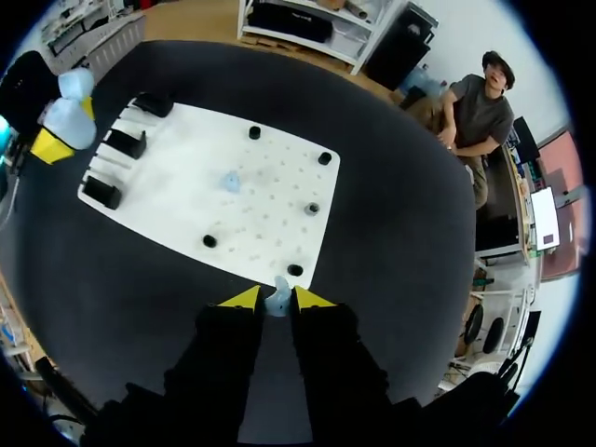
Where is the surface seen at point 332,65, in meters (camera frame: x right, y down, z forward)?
(0.435, -1.397, 1.375)

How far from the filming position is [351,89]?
265mm

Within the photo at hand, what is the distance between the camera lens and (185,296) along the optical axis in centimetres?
16.1

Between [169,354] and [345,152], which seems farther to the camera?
[345,152]

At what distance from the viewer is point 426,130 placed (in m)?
0.289

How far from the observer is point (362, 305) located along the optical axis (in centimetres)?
19.2

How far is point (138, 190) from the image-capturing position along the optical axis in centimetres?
16.5

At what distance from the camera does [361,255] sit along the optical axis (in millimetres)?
203

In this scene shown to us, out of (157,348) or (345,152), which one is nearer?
(157,348)

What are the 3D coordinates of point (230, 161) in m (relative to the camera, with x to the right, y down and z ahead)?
(-0.056, -0.058, 0.192)

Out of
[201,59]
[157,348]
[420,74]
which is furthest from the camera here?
[420,74]

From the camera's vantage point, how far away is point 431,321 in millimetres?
203

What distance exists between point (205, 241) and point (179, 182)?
0.225 feet

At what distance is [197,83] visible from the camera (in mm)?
212

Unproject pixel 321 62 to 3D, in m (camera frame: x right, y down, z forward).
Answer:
(0.328, -1.399, 1.354)

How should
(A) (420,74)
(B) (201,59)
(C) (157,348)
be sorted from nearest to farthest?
(C) (157,348) → (B) (201,59) → (A) (420,74)

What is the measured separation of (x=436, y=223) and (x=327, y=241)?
0.194 m

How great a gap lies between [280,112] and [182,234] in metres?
0.182

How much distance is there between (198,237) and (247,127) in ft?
0.432

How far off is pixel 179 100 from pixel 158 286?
0.753 ft

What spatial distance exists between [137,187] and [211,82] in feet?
0.575

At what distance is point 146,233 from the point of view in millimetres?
160

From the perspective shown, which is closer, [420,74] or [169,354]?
[169,354]
